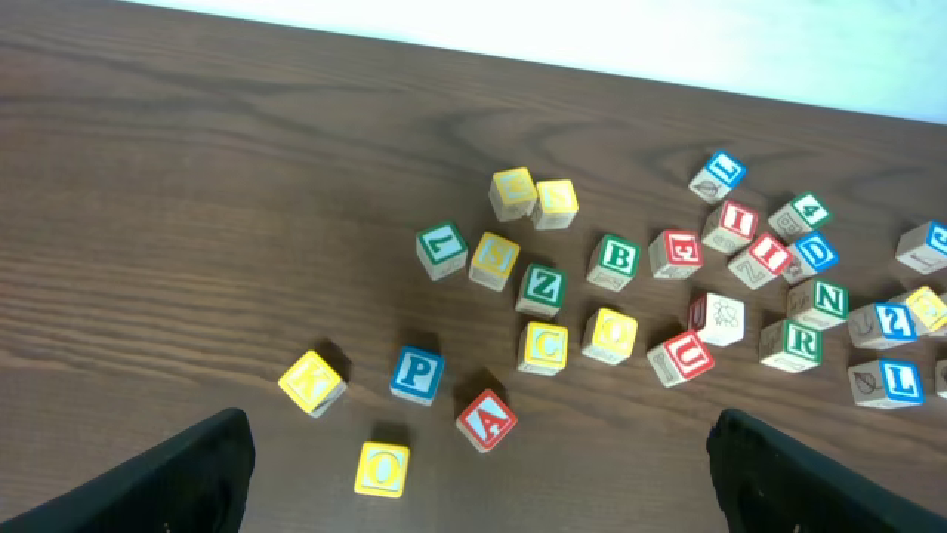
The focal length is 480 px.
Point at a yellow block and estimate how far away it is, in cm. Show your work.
Pixel: (382, 461)
Endpoints: (378, 494), (385, 445)
Size in the image = sqrt((385 - 378)^2 + (494 - 445)^2) = 49 px
Physical size: about 2.9 cm
Distance = focal length * physical size / size in the image = 480 * 2.9 / 49 = 28.4 cm
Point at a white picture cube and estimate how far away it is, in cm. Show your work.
Pixel: (885, 382)
Endpoints: (886, 360), (886, 407)
Size in the image = 407 - 360 = 47 px
Physical size: about 3.5 cm
Distance = focal length * physical size / size in the image = 480 * 3.5 / 47 = 35.7 cm
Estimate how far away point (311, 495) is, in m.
0.315
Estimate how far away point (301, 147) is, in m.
0.423
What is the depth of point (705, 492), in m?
0.342
